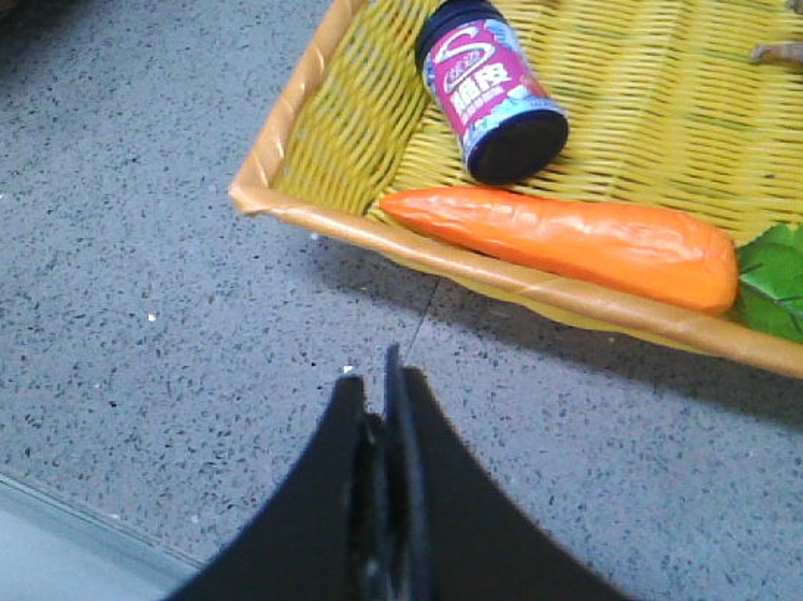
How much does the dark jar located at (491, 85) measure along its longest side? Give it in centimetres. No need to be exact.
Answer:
9 cm.
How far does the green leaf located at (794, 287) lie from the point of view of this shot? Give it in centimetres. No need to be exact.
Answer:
26 cm.
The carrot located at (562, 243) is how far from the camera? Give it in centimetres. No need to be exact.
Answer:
28 cm.
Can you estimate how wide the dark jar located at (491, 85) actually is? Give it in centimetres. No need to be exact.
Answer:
4 cm.
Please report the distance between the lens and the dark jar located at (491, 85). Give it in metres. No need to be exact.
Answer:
0.31 m.
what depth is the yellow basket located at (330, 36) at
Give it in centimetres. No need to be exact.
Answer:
32 cm.
